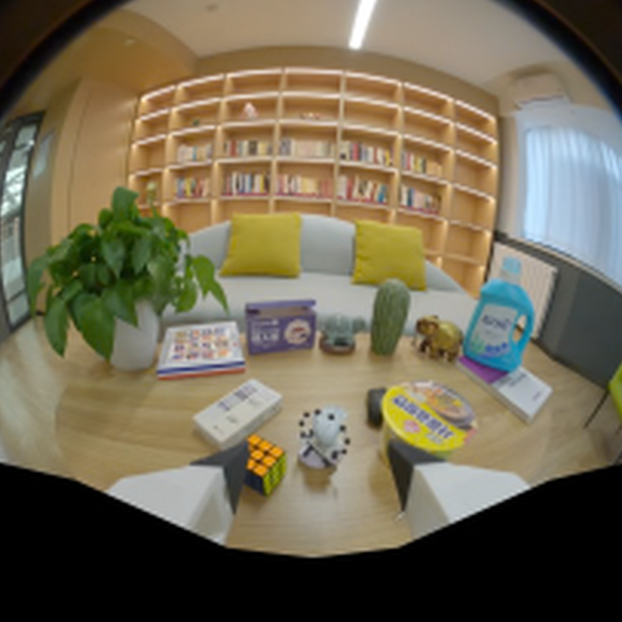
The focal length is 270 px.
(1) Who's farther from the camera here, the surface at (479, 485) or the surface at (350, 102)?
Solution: the surface at (350, 102)
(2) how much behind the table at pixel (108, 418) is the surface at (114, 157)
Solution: roughly 1.464 meters
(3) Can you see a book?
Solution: yes
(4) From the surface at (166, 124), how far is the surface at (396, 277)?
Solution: roughly 3.169 meters
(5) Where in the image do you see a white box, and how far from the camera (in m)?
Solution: (237, 412), 0.394 meters
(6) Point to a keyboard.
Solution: not in the image
